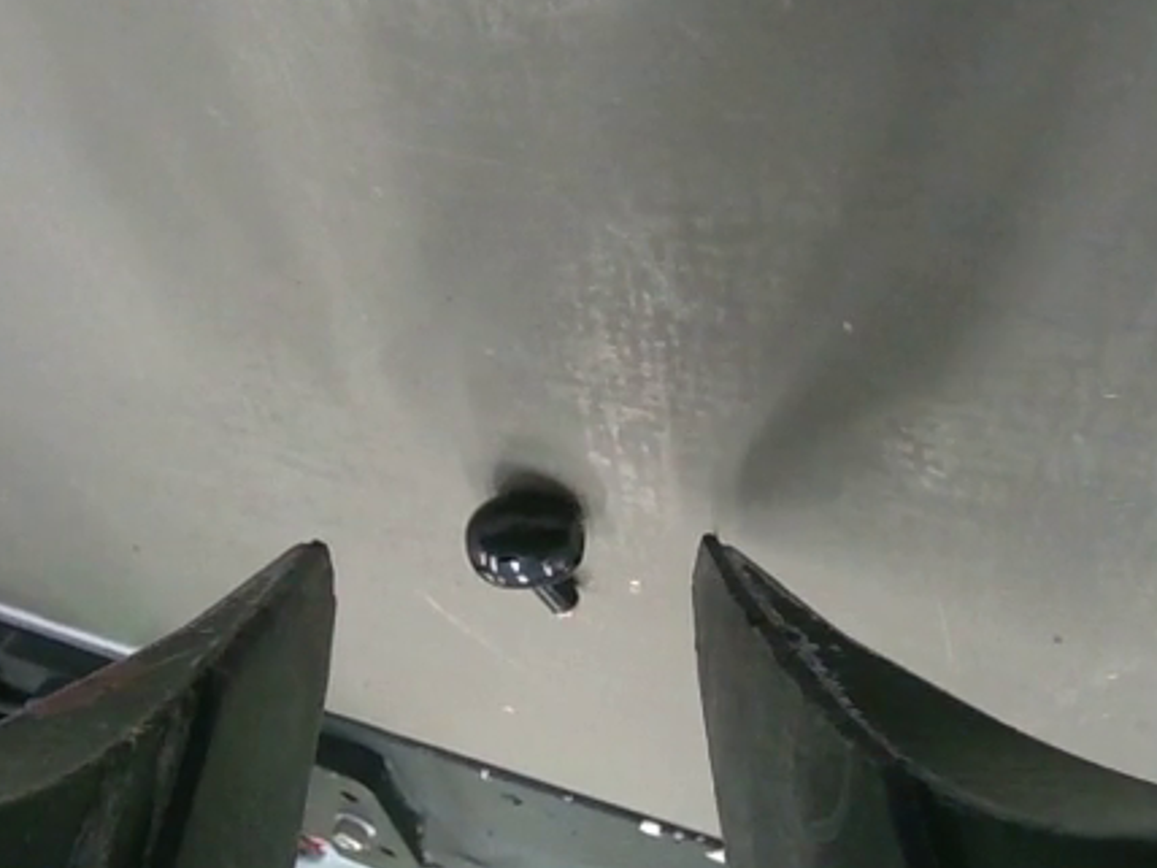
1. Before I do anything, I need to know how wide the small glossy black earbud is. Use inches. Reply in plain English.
The breadth of the small glossy black earbud is about 0.7 inches.
